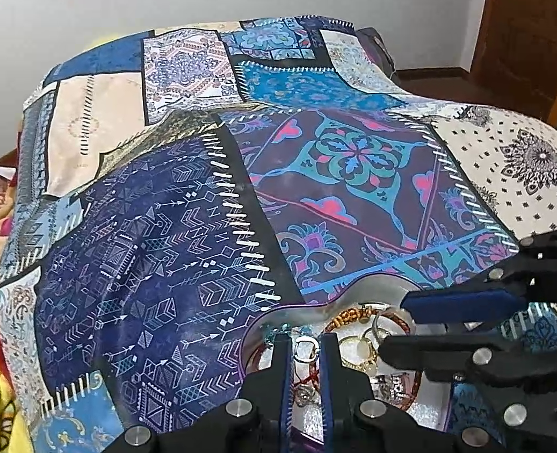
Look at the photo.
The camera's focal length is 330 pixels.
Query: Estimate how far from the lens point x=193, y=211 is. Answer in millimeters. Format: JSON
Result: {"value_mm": 236}
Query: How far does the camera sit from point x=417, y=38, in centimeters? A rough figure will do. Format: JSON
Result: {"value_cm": 162}
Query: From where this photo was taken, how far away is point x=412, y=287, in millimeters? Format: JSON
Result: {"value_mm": 159}
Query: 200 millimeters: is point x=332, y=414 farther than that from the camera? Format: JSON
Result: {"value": false}
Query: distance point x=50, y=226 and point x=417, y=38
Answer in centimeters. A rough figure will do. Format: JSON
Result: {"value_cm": 203}
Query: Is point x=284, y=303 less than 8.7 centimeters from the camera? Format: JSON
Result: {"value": false}
